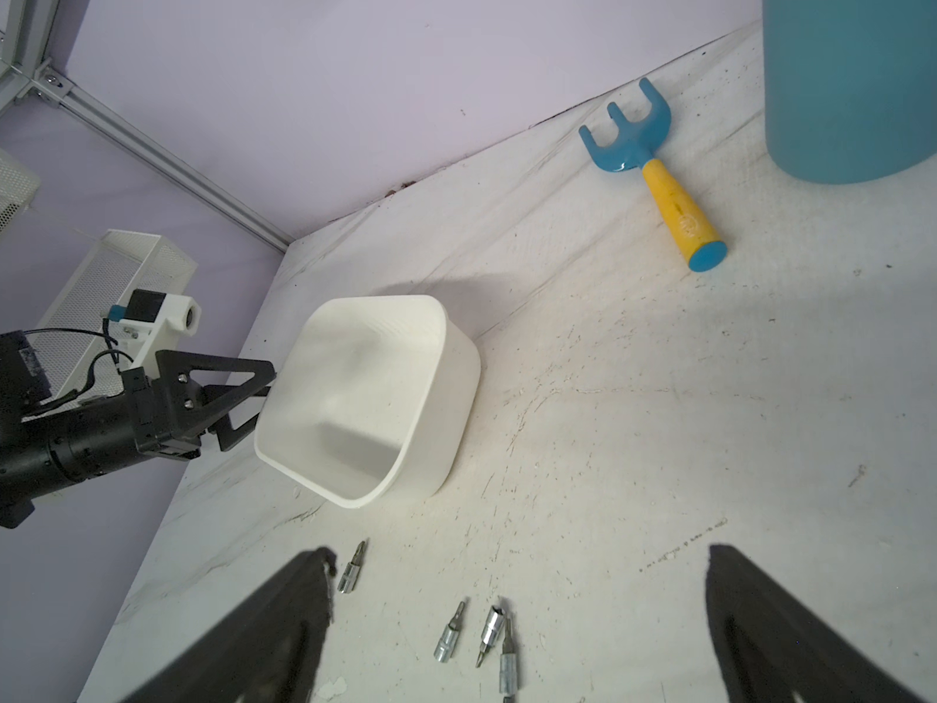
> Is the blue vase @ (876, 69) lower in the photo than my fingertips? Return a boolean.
False.
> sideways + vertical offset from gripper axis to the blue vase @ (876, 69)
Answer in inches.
6.7 inches right; 4.5 inches up.
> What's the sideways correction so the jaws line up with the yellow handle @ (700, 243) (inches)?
4.8 inches right.
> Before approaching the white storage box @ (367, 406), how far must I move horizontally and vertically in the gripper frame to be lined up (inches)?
6.1 inches left; 6.0 inches down.
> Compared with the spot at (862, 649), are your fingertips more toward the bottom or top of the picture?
Top.
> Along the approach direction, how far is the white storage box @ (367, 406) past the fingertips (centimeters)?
28.0 centimeters.
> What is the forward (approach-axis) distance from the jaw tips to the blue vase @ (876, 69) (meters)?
0.160 meters.
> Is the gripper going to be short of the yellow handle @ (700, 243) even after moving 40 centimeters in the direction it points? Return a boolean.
False
